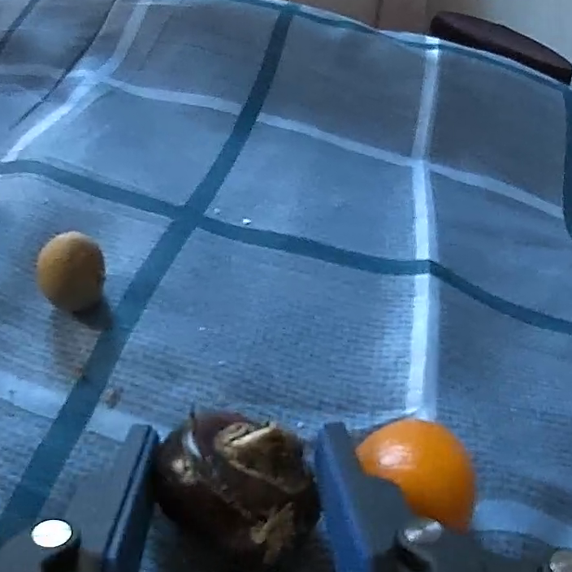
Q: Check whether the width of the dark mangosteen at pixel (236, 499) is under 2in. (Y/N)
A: Y
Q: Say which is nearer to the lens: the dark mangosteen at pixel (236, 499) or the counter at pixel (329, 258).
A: the dark mangosteen
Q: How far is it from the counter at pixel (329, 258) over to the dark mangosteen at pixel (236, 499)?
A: 12.4cm
